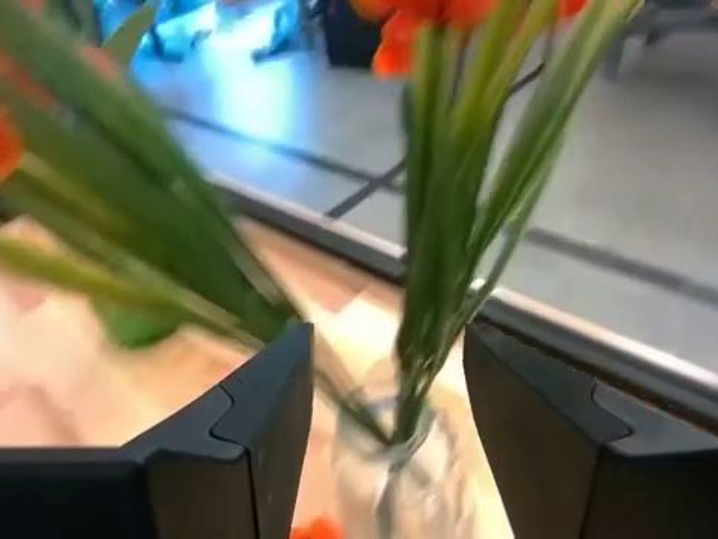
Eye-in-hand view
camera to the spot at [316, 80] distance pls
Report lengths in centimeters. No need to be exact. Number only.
313
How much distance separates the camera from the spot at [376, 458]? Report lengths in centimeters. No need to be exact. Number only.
18
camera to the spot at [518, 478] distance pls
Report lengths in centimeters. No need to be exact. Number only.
8
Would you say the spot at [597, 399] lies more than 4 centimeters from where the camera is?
yes
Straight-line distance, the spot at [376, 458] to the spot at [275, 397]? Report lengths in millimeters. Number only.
125
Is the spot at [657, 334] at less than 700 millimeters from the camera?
no
